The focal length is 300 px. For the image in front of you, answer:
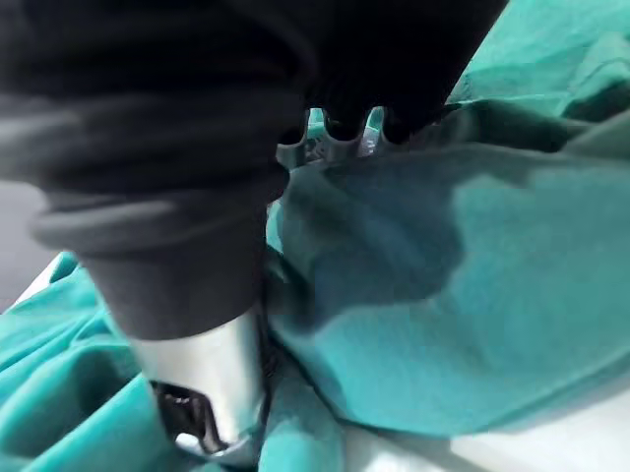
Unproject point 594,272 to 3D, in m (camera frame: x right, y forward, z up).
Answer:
(0.060, 0.061, -0.005)

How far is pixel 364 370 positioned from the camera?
2.63 inches

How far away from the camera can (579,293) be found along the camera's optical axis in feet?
0.21

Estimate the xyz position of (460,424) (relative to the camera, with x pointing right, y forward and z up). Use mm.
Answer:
(40, 77, -46)

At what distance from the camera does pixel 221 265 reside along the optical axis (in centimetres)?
6.2

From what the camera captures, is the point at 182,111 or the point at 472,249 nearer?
the point at 182,111

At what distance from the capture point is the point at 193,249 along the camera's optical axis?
0.06 metres

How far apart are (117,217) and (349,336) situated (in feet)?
0.17

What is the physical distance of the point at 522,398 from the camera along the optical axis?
75mm

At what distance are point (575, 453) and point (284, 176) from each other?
0.347 ft

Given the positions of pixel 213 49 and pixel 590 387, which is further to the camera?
pixel 590 387

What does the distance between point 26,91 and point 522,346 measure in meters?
0.11

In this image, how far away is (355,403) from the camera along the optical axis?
70mm

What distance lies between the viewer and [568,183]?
0.223 feet

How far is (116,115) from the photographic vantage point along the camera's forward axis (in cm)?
4.4

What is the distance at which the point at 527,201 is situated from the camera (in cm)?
7.2

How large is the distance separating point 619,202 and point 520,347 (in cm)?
3.8

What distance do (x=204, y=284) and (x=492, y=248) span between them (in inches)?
2.64

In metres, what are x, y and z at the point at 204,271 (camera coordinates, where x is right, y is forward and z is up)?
(-0.021, 0.060, -0.005)

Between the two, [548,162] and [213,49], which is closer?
[213,49]
